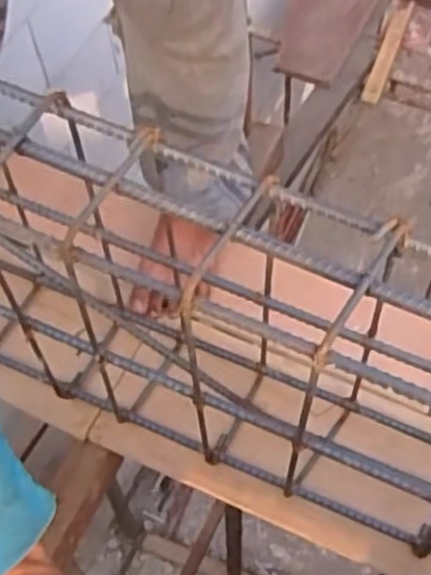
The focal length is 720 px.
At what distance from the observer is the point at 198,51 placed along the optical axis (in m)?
0.644

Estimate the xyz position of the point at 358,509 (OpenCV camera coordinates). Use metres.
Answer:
(0.164, 0.254, 0.786)

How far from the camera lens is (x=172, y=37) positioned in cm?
61.9

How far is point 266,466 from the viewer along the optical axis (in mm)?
815

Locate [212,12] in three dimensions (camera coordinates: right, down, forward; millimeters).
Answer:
(-1, -218, 636)

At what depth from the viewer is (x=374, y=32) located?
2722 mm

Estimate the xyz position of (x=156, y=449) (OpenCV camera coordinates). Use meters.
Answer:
(-0.070, 0.195, 0.840)

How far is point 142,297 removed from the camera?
3.117 feet

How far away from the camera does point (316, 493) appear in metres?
0.796

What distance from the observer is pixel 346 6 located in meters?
2.733

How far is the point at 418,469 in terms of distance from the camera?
32.13 inches

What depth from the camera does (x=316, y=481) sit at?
80.2cm

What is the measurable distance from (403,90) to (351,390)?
213.4 centimetres
